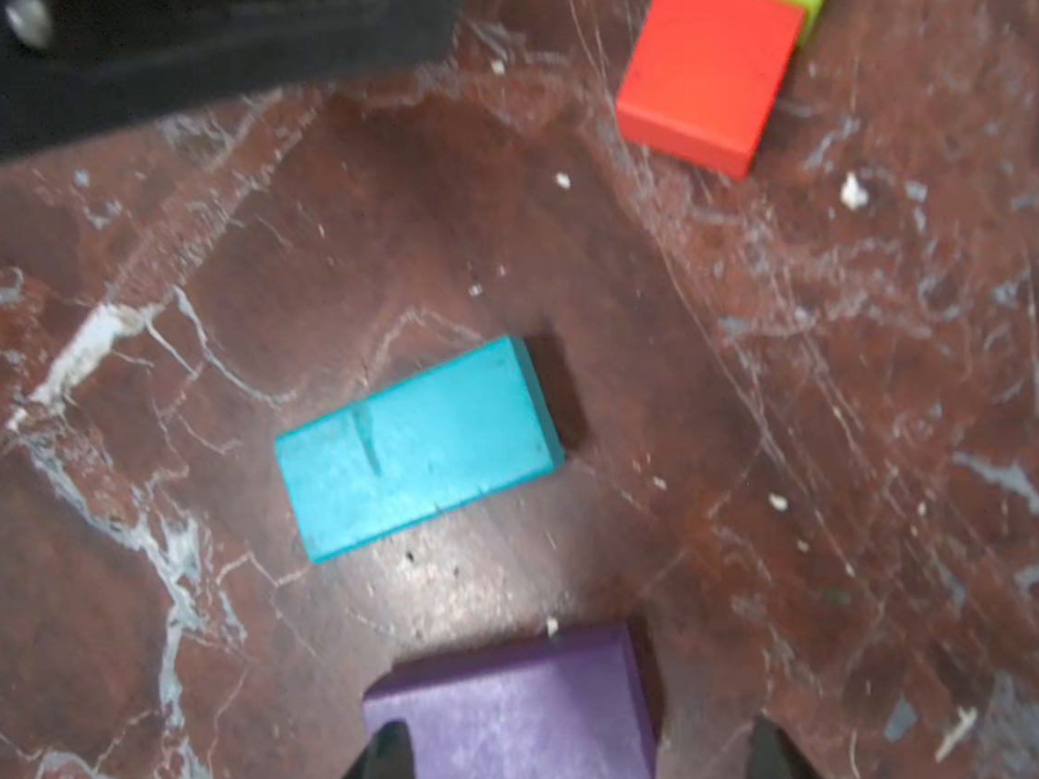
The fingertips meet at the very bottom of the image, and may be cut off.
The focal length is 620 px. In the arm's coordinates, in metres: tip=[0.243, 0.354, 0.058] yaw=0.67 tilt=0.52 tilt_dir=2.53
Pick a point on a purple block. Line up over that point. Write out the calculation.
Purple block: at (510, 724)
Going straight down, the gripper lands at: (607, 662)
Offset right in the image ≈ -0.021 m
Offset up in the image ≈ -0.013 m
Image right, in the arm's axes = (cos(yaw), sin(yaw)) = (cos(0.67), sin(0.67)) = (0.784, 0.621)
Image up, in the arm's axes = (-sin(yaw), cos(yaw)) = (-0.621, 0.784)
Move = offset right × image right + offset up × image up = -0.021 × (0.784, 0.621) + (-0.013) × (-0.621, 0.784) = (-0.008, -0.023) m
Target = tip + move = (0.243, 0.354) + (-0.008, -0.023) = (0.235, 0.331) m
Length of the move = √((-0.008)² + (-0.023)²) = 0.024 m
Lined up to begin with (within 0.02 m)? 0.024 ≥ 0.02, so no
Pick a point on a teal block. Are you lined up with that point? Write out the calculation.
Teal block: at (415, 448)
Going straight down, the gripper lands at: (607, 662)
Offset right in the image ≈ -0.043 m
Offset up in the image ≈ 0.041 m
Image right, in the arm's axes = (cos(yaw), sin(yaw)) = (cos(0.67), sin(0.67)) = (0.784, 0.621)
Image up, in the arm's axes = (-sin(yaw), cos(yaw)) = (-0.621, 0.784)
Move = offset right × image right + offset up × image up = -0.043 × (0.784, 0.621) + 0.041 × (-0.621, 0.784) = (-0.059, 0.005) m
Target = tip + move = (0.243, 0.354) + (-0.059, 0.005) = (0.184, 0.359) m
Length of the move = √((-0.059)² + 0.005²) = 0.059 m
Lined up (within 0.02 m)? 0.059 ≥ 0.02, so no
